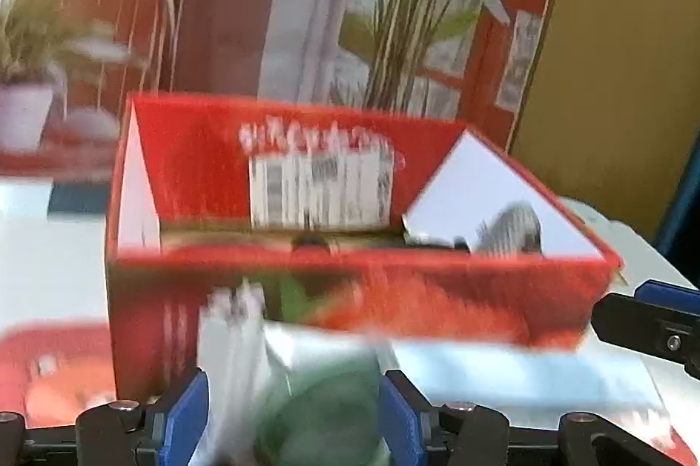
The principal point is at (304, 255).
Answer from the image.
Relative to the camera, what is the 3D location of the white label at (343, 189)? Give three values in meters along the axes x right, y down, z forward.
[0.044, -0.055, 0.479]
